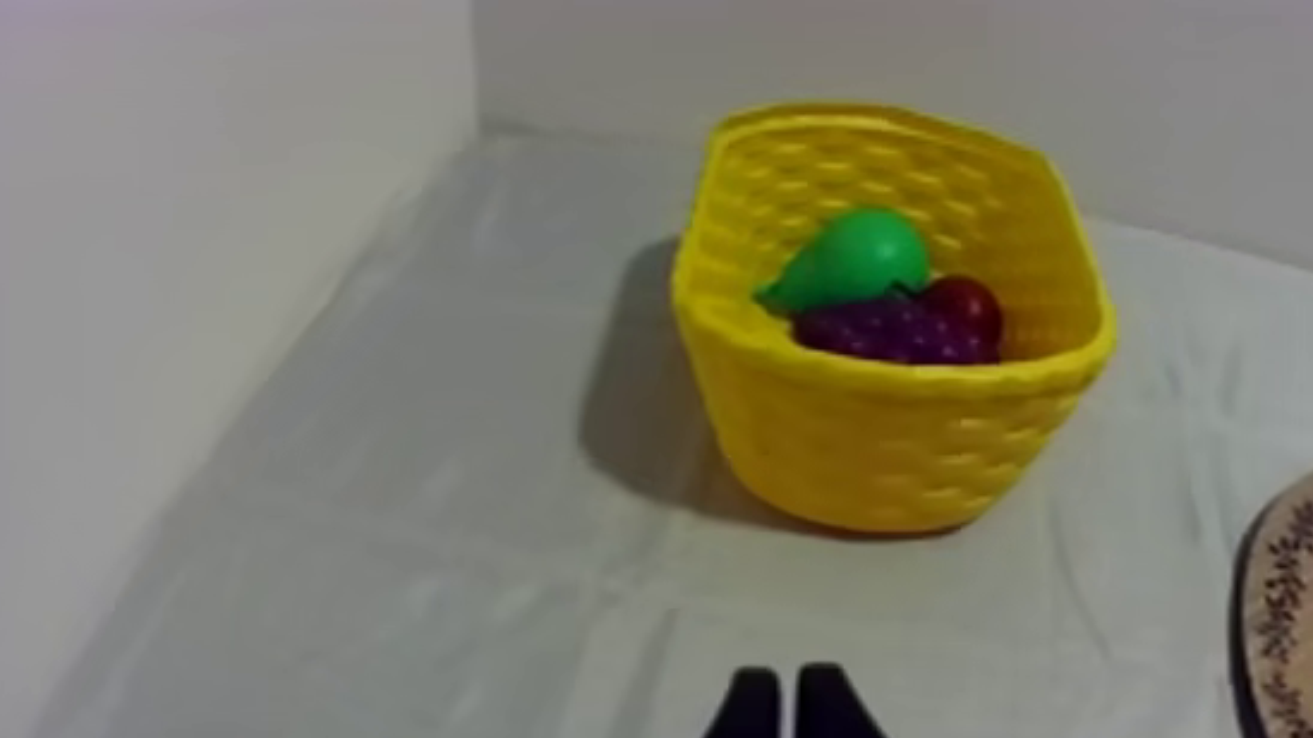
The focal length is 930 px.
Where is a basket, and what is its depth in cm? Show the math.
Position in the image: (885, 442)
Opposite edges: (674, 264), (1092, 381)
Span in pixels = √((1092 − 674)² + (381 − 264)²) = 434 px
Real span ≈ 17.7 cm
Distance = focal length × real span / span in pixels = 930 × 17.7 / 434 = 37.9 cm
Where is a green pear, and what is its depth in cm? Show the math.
Position in the image: (849, 247)
Opposite edges: (782, 269), (925, 242)
Span in pixels = √((925 − 782)² + (269 − 242)²) = 146 px
Real span ≈ 8.1 cm
Distance = focal length × real span / span in pixels = 930 × 8.1 / 146 = 51.6 cm
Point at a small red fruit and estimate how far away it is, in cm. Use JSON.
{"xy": [969, 305], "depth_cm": 47.2}
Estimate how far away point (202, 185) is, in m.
0.397
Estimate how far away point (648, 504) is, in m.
0.433
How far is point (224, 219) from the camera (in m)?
0.421
